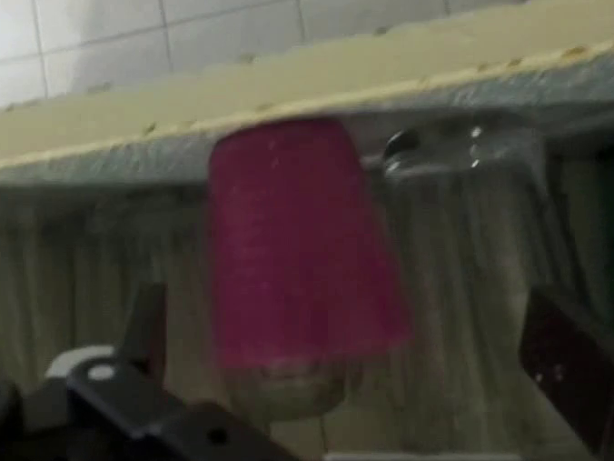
[request] What's the distance to the pink cup near (302, 239) from the camera position (inches)? Tell me briefly.
[reply] Looks like 9.1 inches.
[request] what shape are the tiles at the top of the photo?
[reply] they look like four-sided tiles, roughly square or rectangular.
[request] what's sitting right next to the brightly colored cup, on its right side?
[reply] a clear, glass-like container
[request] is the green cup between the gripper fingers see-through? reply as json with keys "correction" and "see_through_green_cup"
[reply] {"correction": "the cup is pink, not green", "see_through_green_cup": null}
[request] If I'm looking through this camera, how far away is the spot at pixel (201, 458) (inches)? Tell me briefly.
[reply] About 3.4 inches.
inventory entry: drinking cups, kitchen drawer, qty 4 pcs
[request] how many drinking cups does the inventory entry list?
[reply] 4 pcs
[request] How far is the spot at pixel (296, 158) from me, looking through this camera (inches)? Tell me briefly.
[reply] 9.4 inches or so.
